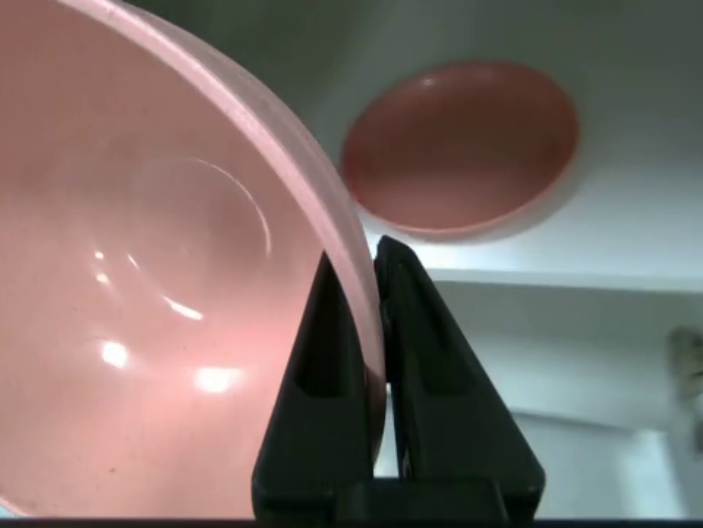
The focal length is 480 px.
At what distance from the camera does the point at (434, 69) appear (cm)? I'd estimate 37.9 cm.
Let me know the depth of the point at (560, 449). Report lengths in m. 0.567 m, roughly.
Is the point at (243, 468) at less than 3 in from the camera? no
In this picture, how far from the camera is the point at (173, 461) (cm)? 14.6 cm.
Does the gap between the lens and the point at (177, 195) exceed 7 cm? yes
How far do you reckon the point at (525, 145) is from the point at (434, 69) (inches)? Looks like 4.3 in.
